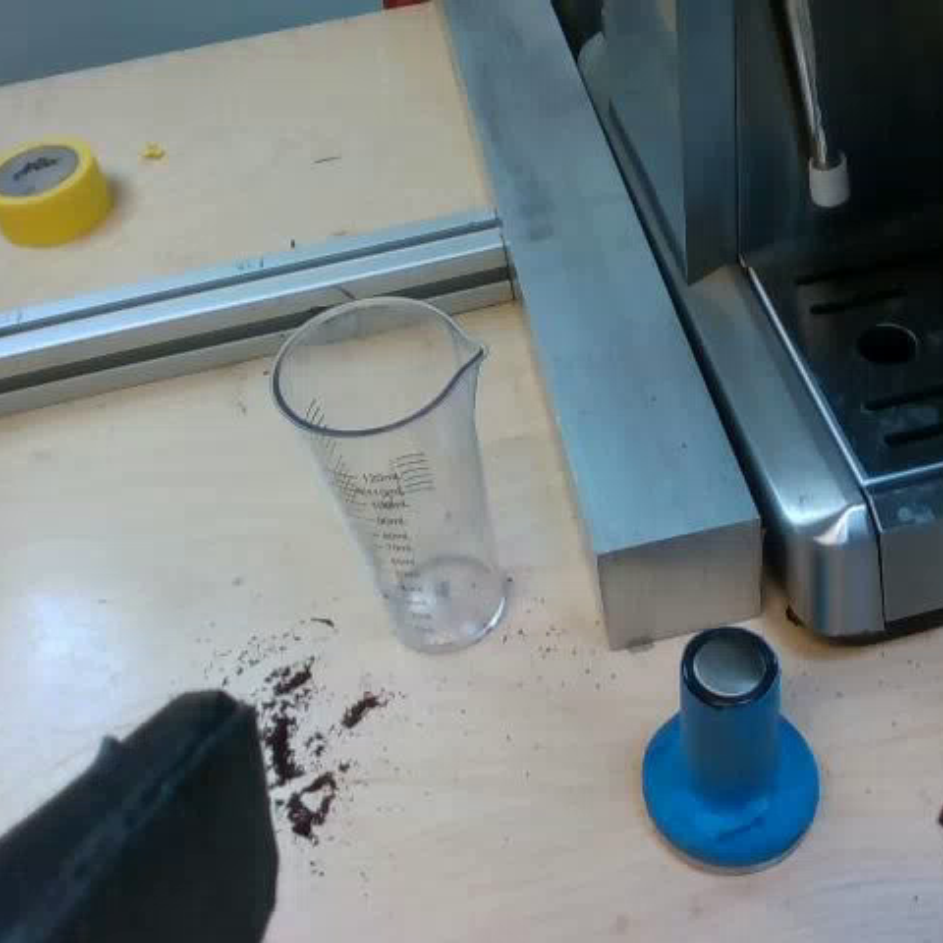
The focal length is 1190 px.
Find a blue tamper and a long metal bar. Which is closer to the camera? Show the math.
Blue tamper: at (731, 757), depth ≈ 31.3 cm
Long metal bar: at (590, 295), depth ≈ 42.9 cm
Compare the depths: 31.3 < 42.9
Answer: blue tamper
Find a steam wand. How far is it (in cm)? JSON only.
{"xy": [818, 120], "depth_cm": 37.9}
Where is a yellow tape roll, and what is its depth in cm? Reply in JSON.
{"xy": [50, 193], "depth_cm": 56.3}
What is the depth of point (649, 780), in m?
0.34
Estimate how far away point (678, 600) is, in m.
0.38
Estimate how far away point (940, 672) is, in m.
0.37
